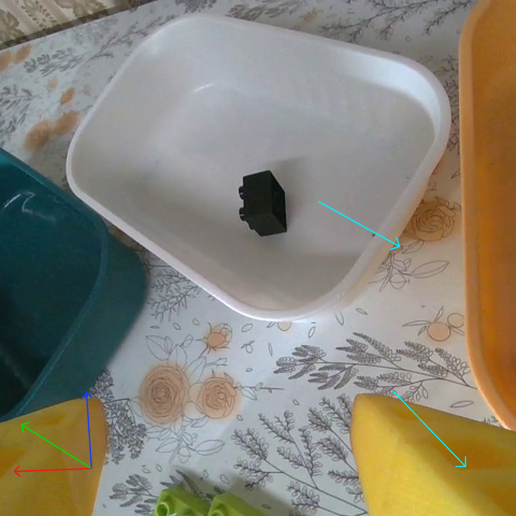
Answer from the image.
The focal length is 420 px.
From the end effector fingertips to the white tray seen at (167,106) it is 32.0 cm.
